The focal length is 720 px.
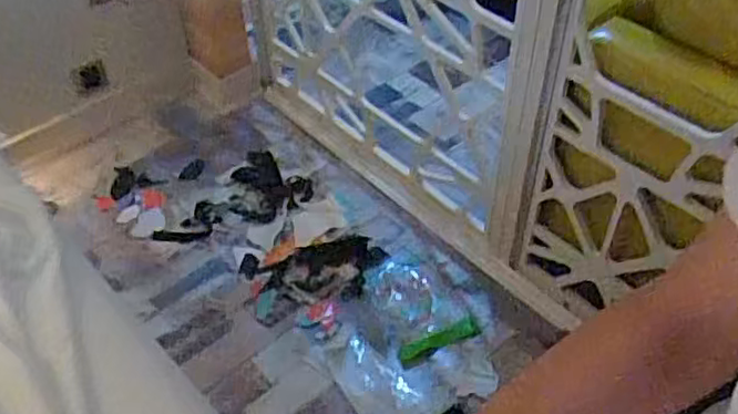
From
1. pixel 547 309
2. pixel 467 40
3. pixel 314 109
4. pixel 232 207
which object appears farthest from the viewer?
pixel 314 109

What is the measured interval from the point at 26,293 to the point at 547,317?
3.481 ft

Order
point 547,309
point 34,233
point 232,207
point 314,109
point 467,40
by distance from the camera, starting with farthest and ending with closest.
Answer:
point 314,109
point 232,207
point 547,309
point 467,40
point 34,233

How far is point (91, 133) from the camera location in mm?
1988

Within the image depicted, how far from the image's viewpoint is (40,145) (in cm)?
189.7

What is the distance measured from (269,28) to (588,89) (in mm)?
1136

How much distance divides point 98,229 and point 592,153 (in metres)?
1.178

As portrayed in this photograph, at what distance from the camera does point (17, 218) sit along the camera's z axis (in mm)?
1099

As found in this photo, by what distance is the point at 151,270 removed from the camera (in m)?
1.689

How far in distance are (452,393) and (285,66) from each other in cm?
109.9

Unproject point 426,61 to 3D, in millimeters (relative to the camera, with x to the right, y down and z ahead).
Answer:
(164, -419, 2078)

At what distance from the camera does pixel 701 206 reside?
1186mm

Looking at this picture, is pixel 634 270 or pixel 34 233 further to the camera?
pixel 634 270

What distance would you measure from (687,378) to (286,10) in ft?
6.165

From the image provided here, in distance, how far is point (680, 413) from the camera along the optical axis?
0.415 meters

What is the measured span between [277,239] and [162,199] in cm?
34.2

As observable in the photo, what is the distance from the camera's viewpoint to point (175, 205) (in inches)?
73.47

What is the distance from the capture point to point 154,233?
1796 mm

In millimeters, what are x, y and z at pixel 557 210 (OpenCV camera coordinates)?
(386, 8, 1477)

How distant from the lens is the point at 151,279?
5.471ft

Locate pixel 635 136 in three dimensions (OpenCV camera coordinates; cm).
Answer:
(42.7, -11.3, 115.8)

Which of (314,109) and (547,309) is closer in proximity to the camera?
(547,309)

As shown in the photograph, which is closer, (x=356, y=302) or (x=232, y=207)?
(x=356, y=302)
